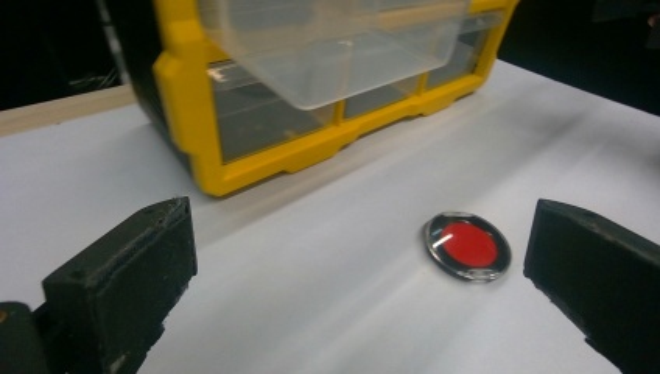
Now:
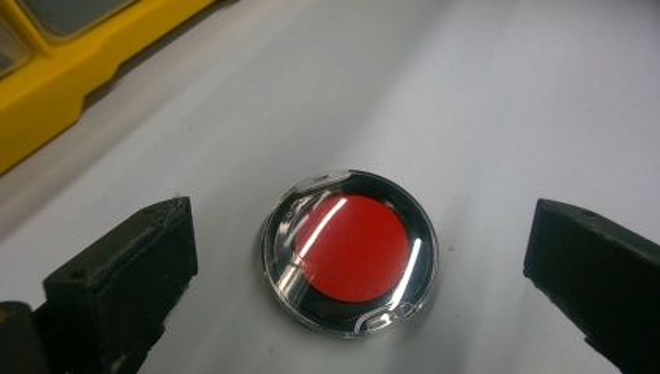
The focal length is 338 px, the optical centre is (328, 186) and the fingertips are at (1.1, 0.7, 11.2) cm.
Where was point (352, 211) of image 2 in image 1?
[470, 231]
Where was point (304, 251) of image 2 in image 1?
[445, 239]
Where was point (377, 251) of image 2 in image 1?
[479, 249]
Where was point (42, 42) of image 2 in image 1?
[340, 119]
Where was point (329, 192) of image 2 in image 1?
[460, 220]
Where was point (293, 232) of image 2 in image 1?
[439, 230]
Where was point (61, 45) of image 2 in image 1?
[344, 122]
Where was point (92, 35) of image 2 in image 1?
[356, 120]
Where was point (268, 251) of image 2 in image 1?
[428, 234]
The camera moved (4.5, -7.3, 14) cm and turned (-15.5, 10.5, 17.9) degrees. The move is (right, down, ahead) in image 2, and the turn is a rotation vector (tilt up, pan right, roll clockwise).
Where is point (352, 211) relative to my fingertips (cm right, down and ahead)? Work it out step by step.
In image 1: (470, 231)
Lens distortion: small
Without the rotation = (470, 231) rotated by (15.5, -10.5, -17.9) degrees = (396, 106)
Disparity in y = 106 - 211 = -105 px
Pixels from centre = 106 - 186 = -80 px
Depth = (focal length × move down - pixels from centre × move ahead) / disparity = (338 × (-7.3) - (-80) × 14) / (-105) = (-2467.4 - (-1120)) / (-105) = -1347.4 / (-105) = 12.8 cm
Right of the camera = (x - centre x) × depth / focal length = (352 - 328) × 12.8 / 338 = 0.9 cm
Down from the camera = (y - centre y) × depth / focal length = (211 - 186) × 12.8 / 338 = 0.9 cm
From the fingertips = (right, down, depth) - fingertips = (0.9, 0.9, 12.8) - (1.1, 0.7, 11.2) = (-0.2, 0.2, 1.6) cm
Is that point where the fingertips would close? maybe
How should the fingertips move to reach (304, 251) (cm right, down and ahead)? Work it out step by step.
In image 1: (445, 239)
Lens distortion: small
Without the rotation = (445, 239) rotated by (15.5, -10.5, -17.9) degrees = (376, 120)
Disparity in y = 120 - 251 = -131 px
Pixels from centre = 120 - 186 = -66 px
Depth = (focal length × move down - pixels from centre × move ahead) / disparity = (338 × (-7.3) - (-66) × 14) / (-131) = (-2467.4 - (-924)) / (-131) = -1543.4 / (-131) = 11.8 cm
Right of the camera = (x - centre x) × depth / focal length = (304 - 328) × 11.8 / 338 = -0.8 cm
Down from the camera = (y - centre y) × depth / focal length = (251 - 186) × 11.8 / 338 = 2.3 cm
From the fingertips = (right, down, depth) - fingertips = (-0.8, 2.3, 11.8) - (1.1, 0.7, 11.2) = (-1.9, 1.6, 0.6) cm
Is that point where the fingertips would close? maybe
